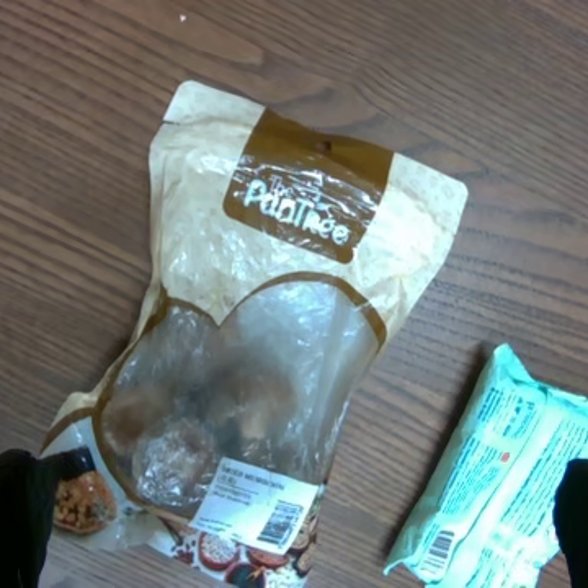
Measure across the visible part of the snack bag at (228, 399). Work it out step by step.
Physical size: about 20.9 cm
Edge pixels: (172, 556), (323, 134)
Apparent size = sqrt((323 - 172)^2 + (556 - 134)^2) = 448 px
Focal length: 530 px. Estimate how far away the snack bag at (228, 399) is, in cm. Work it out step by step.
Distance from the camera = focal length * physical size / apparent size = 530 * 20.9 / 448 = 24.7 cm
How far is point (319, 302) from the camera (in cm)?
25.5
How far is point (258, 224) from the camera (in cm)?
24.8
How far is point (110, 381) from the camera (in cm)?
23.6
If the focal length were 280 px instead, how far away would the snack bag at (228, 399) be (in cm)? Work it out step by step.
Distance from the camera = focal length * physical size / apparent size = 280 * 20.9 / 448 = 13.1 cm
